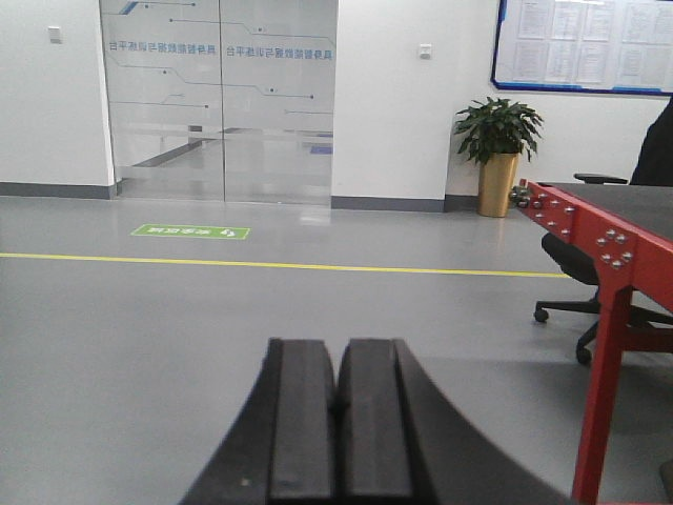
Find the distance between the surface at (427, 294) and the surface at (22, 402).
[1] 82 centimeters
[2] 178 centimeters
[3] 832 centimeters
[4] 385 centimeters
[2] 178 centimeters
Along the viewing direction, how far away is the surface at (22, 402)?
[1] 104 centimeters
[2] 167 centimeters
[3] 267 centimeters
[2] 167 centimeters
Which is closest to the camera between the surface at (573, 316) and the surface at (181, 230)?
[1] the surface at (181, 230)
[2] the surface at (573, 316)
[2] the surface at (573, 316)
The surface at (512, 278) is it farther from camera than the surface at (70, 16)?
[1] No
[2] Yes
[1] No
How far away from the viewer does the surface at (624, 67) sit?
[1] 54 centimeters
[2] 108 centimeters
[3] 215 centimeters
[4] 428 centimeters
[4] 428 centimeters
